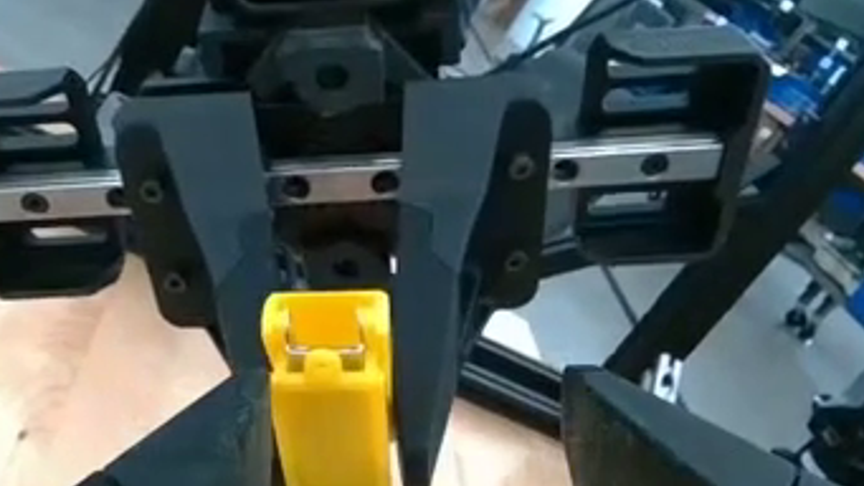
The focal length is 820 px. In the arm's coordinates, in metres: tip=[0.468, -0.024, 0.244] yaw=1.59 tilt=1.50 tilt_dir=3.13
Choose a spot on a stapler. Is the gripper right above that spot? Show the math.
Stapler: at (330, 403)
Where the gripper would land: (383, 439)
Offset right in the image ≈ -0.010 m
Offset up in the image ≈ -0.001 m
Image right, in the arm's axes = (cos(yaw), sin(yaw)) = (cos(1.59), sin(1.59)) = (-0.019, 1.000)
Image up, in the arm's axes = (-sin(yaw), cos(yaw)) = (-1.000, -0.019)
Move = offset right × image right + offset up × image up = -0.010 × (-0.019, 1.000) + (-0.001) × (-1.000, -0.019) = (0.001, -0.010) m
Goal = tip + move = (0.468, -0.024) + (0.001, -0.010) = (0.469, -0.034) m
Distance to move = √(0.001² + (-0.010)²) = 0.010 m
Lined up (within 0.02 m)? 0.010 < 0.02, so yes
